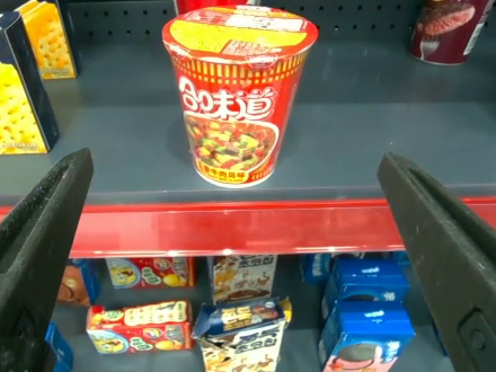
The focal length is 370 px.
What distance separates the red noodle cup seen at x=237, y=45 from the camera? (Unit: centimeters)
about 19.8cm

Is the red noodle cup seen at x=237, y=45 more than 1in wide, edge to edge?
yes

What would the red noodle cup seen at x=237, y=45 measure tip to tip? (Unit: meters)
about 0.113m

